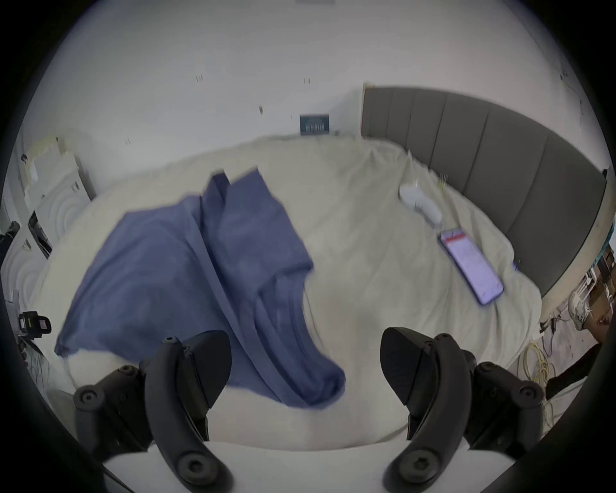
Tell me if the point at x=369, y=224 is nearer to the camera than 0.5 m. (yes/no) Yes
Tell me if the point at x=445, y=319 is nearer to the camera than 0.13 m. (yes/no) No
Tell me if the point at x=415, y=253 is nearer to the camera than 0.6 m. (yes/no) Yes
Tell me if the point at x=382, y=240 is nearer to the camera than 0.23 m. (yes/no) No
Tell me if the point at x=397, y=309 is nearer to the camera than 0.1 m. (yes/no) No
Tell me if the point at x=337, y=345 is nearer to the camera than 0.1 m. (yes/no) No
